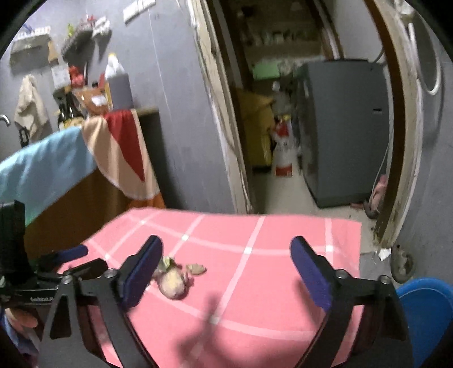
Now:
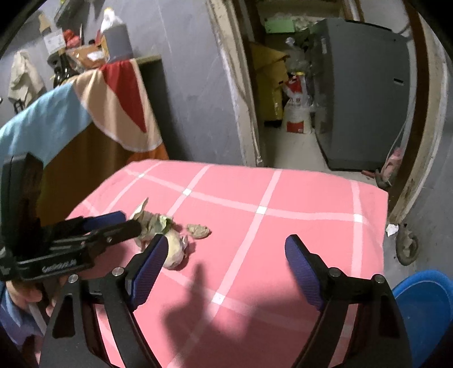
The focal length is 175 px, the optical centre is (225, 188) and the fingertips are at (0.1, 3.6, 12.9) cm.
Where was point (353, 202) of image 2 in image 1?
[326, 236]
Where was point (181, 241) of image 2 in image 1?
[182, 276]
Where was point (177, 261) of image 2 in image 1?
[179, 292]
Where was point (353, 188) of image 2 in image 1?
[326, 224]
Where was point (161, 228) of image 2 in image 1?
[165, 266]
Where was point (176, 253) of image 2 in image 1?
[178, 285]
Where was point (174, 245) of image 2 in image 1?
[176, 279]
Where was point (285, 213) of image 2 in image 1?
[268, 251]
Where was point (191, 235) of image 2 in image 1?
[190, 272]
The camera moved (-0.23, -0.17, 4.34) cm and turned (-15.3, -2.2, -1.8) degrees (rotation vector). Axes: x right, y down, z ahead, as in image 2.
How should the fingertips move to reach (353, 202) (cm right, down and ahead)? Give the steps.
Same point in image 1: (326, 236)
Lens distortion: too large to triangulate
Estimated depth ≈ 14.5 cm
Right of the camera ≈ 13.4 cm
Down from the camera ≈ 1.4 cm
Offset = (right, down, depth) - fingertips = (13.4, 1.4, 14.5) - (0.1, 3.6, 12.9) = (13.3, -2.2, 1.6) cm
If I closed now, would that point be between the fingertips? no
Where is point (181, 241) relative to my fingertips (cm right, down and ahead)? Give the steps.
Same point in image 1: (182, 276)
Lens distortion: too large to triangulate
Estimated depth ≈ 16.1 cm
Right of the camera ≈ -4.2 cm
Down from the camera ≈ 5.2 cm
Offset = (right, down, depth) - fingertips = (-4.2, 5.2, 16.1) - (0.1, 3.6, 12.9) = (-4.3, 1.6, 3.2) cm
If I closed now, would that point be between the fingertips? no
